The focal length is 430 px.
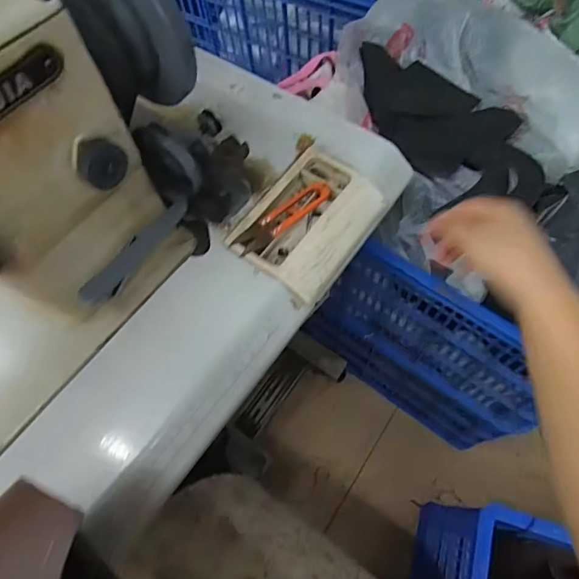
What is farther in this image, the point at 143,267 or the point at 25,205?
the point at 143,267

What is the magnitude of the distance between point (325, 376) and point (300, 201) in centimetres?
67.4

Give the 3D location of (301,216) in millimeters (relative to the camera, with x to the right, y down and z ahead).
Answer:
(13, -74, 439)

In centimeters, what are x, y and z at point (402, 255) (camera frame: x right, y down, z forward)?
(14.8, -4.5, 56.8)

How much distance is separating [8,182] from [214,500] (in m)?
0.365

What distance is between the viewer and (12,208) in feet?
0.935

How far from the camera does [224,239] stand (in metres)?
0.423

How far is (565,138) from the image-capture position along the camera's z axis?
0.559m

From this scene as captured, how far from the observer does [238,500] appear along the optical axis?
47.1cm

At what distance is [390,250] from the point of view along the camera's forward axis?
1.869 feet

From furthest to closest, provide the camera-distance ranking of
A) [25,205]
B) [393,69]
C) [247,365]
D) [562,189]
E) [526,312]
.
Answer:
1. [393,69]
2. [562,189]
3. [247,365]
4. [526,312]
5. [25,205]

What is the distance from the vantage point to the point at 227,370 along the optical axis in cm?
38.3

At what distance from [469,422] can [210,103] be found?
722 millimetres

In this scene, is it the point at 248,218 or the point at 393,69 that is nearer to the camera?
the point at 248,218

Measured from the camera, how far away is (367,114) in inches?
25.23

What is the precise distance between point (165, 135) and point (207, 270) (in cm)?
12.6

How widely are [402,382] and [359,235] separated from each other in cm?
55.3

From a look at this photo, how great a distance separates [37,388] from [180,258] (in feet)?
0.571

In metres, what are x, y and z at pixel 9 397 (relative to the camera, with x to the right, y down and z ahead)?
(-0.251, 0.097, 0.388)

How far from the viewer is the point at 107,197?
0.343m

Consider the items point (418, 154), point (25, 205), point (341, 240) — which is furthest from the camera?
point (418, 154)

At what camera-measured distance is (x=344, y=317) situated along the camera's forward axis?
852 mm

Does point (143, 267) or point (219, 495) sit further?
point (219, 495)
